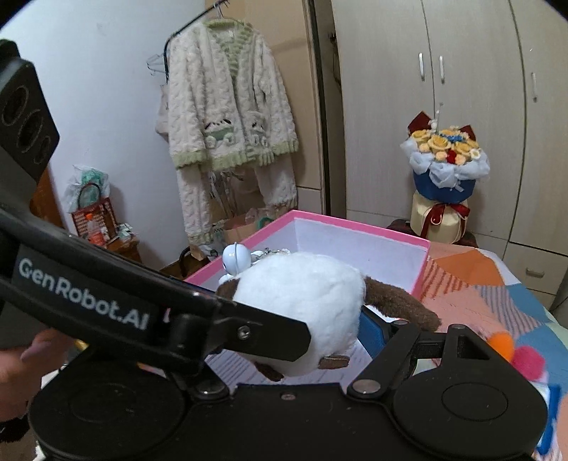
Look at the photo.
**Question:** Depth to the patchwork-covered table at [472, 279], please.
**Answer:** 367 mm.

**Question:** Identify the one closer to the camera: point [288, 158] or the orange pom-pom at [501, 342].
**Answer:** The orange pom-pom at [501, 342].

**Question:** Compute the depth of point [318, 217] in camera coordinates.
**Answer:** 364 mm.

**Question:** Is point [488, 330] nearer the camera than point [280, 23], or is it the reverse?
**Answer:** Point [488, 330].

